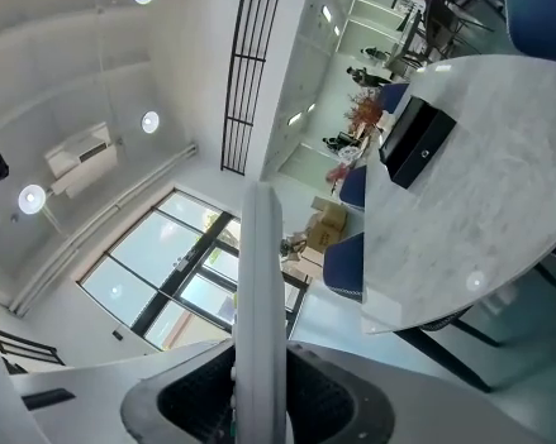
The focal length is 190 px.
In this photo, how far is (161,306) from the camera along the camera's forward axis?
2942mm

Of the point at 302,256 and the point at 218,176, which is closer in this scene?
the point at 302,256

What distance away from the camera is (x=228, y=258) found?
3.949 metres

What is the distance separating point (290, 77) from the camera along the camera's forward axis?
367.0 cm

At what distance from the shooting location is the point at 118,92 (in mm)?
2930

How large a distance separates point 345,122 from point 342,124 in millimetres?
115

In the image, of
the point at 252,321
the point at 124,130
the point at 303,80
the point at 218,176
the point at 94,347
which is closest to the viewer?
the point at 252,321

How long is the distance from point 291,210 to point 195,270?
279.5cm

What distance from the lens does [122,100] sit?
3098 mm

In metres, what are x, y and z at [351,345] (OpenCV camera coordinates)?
(1.069, 1.697, 2.270)

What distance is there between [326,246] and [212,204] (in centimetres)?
295.5

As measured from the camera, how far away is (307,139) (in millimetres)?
6410

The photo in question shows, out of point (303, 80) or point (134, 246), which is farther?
point (303, 80)

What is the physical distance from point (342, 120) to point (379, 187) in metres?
5.960

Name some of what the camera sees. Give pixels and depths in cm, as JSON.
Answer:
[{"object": "remote", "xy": [261, 309], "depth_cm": 7.9}]

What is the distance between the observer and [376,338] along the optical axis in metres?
1.942

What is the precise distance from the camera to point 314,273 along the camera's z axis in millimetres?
3754

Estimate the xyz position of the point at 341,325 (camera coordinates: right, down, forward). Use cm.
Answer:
(105.0, 163.4, 273.6)
